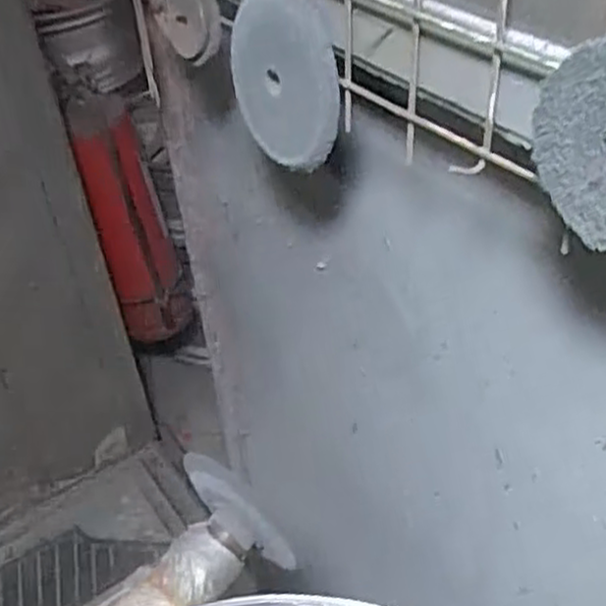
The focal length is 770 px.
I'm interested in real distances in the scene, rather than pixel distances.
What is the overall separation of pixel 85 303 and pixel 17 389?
0.220m

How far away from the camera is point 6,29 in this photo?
1109 mm

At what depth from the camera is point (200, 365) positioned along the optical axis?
73.29 inches

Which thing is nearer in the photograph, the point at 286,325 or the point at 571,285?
the point at 571,285

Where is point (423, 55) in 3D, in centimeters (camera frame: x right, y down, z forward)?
(6.1, -12.5, 39.4)

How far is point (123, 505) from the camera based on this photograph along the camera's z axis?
1.534 metres

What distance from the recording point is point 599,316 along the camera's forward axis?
43.4cm

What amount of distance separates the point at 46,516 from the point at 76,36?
1055 mm

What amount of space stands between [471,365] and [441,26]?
0.832 ft

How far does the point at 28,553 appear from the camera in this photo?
1471 mm

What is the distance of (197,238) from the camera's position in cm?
80.9

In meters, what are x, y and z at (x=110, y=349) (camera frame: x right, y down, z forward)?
(-0.348, 0.084, 1.404)

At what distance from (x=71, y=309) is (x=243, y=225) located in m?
0.676

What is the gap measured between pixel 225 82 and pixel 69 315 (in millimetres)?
749

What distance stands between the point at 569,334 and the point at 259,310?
41.3 cm

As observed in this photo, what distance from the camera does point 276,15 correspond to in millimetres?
471

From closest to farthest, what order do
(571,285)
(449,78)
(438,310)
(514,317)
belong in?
(449,78)
(571,285)
(514,317)
(438,310)

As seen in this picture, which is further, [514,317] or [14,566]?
[14,566]

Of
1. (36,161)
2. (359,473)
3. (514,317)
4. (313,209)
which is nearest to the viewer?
(514,317)

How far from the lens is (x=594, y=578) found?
1.720 feet

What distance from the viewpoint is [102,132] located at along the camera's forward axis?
4.417 ft

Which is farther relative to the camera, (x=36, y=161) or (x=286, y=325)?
(x=36, y=161)

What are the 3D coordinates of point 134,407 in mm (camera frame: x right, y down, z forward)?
(-326, 202, 1497)
